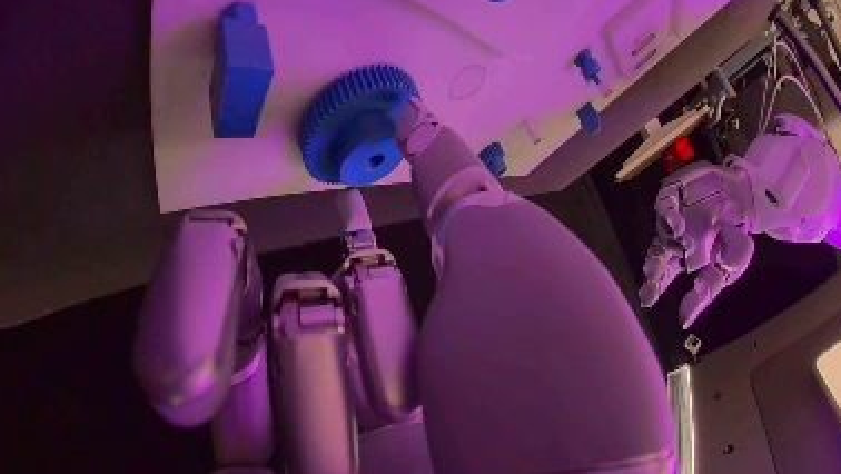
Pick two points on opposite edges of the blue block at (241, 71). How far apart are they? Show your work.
Actual size ~ 3.2 cm
Edge pixels: (235, 137), (249, 2)
Apparent size = sqrt((249 - 235)**2 + (137 - 2)**2) = 136 px
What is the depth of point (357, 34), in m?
0.10
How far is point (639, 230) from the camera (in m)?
2.31
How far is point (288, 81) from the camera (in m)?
0.10
